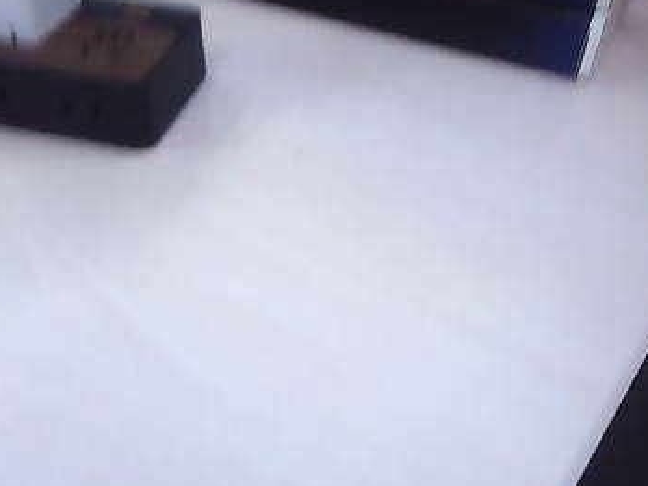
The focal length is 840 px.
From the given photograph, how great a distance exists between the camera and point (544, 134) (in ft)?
1.20

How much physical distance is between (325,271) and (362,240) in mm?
22

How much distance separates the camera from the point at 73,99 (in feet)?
1.13

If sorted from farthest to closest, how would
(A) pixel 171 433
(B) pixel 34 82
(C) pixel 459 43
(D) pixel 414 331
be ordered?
(C) pixel 459 43 > (B) pixel 34 82 > (D) pixel 414 331 > (A) pixel 171 433

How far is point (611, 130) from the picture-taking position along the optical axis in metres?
0.37

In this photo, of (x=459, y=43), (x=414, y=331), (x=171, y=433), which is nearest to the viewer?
(x=171, y=433)

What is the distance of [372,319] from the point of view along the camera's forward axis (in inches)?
11.08

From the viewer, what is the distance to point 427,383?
0.860ft

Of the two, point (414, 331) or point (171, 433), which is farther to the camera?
point (414, 331)

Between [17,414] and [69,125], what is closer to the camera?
[17,414]

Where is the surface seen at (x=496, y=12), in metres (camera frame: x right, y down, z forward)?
(0.081, -0.109, 0.396)

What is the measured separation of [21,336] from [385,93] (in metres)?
0.20

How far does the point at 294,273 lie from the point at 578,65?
182mm

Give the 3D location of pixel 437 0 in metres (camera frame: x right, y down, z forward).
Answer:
(0.055, -0.118, 0.407)

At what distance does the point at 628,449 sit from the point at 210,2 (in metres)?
0.33

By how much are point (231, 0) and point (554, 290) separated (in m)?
0.26

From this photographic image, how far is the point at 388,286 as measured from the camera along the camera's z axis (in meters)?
0.29

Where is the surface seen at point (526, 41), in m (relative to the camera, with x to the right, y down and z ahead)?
(0.095, -0.094, 0.395)

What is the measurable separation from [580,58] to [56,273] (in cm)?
24.9

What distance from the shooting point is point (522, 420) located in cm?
25.2

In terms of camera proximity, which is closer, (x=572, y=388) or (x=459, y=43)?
(x=572, y=388)

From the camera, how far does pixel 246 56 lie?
1.362ft

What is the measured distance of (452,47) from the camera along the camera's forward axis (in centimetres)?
41.5
